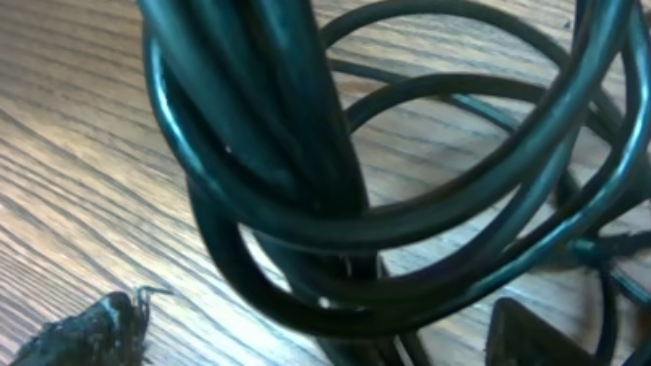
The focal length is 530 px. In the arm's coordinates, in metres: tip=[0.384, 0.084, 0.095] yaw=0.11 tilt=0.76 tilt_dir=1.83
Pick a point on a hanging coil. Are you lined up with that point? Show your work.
Hanging coil: at (277, 85)
Spot straight below the gripper: (320, 322)
Gap right in the image ~ 0.001 m
Gap up in the image ~ 0.028 m
Image right, in the arm's axes = (cos(yaw), sin(yaw)) = (cos(0.11), sin(0.11)) = (0.994, 0.110)
Image up, in the arm's axes = (-sin(yaw), cos(yaw)) = (-0.110, 0.994)
Move = gap right * image right + gap up * image up = 0.001 * (0.994, 0.110) + 0.028 * (-0.110, 0.994) = (-0.002, 0.028) m
Target = tip + move = (0.384, 0.084) + (-0.002, 0.028) = (0.382, 0.112) m
Distance to move = sqrt((-0.002)**2 + 0.028**2) = 0.028 m
Lined up (within 0.02 m)? 0.028 >= 0.02, so no
